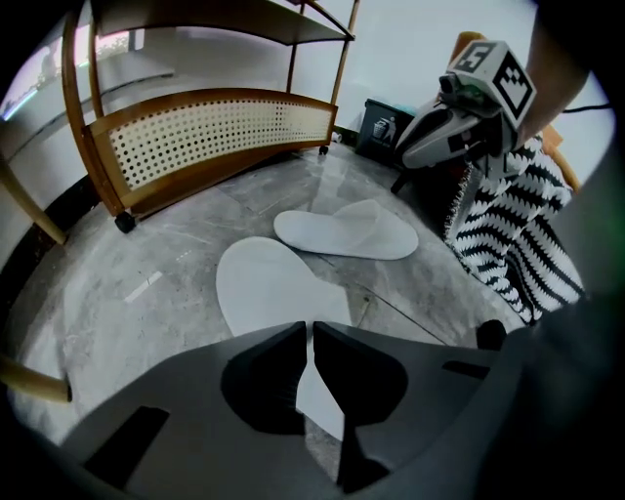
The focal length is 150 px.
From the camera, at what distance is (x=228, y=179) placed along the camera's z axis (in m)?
0.309

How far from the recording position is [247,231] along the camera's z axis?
0.217 m

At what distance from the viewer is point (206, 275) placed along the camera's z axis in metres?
0.161

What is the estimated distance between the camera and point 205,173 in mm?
241

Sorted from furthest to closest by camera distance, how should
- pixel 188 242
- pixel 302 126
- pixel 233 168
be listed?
pixel 302 126, pixel 233 168, pixel 188 242

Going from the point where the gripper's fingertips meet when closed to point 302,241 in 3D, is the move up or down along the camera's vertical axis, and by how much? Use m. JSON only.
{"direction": "up", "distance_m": 0.065}

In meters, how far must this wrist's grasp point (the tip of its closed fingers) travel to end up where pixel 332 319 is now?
0.055

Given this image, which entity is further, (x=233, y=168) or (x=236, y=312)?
(x=233, y=168)

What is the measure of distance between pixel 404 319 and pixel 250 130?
450 millimetres

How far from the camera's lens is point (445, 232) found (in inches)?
12.03

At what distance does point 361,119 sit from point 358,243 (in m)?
0.953

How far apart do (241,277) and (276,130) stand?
0.362 metres

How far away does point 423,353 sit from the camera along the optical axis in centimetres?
4.5

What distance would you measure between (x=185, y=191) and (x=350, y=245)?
1.097ft

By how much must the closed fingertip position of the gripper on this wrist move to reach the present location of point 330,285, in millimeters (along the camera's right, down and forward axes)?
(17, -7, 76)

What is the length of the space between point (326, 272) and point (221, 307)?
0.449 ft

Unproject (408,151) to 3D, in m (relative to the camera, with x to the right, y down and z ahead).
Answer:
(0.112, -0.112, 0.133)

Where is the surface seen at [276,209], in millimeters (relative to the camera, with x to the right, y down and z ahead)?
(-63, -75, 265)

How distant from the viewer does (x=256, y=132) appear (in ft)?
0.882

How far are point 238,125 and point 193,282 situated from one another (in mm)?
303

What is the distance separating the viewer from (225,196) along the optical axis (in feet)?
0.869

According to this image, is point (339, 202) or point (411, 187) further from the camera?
point (411, 187)

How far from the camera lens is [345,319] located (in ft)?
0.521

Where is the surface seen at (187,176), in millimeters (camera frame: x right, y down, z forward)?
(-232, -138, 211)

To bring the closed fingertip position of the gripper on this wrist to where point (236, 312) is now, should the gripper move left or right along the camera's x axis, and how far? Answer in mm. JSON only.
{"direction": "left", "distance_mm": 89}

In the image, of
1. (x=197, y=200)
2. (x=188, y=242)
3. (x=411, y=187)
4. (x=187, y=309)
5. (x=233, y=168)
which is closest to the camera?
(x=187, y=309)

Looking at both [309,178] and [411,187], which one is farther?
[411,187]
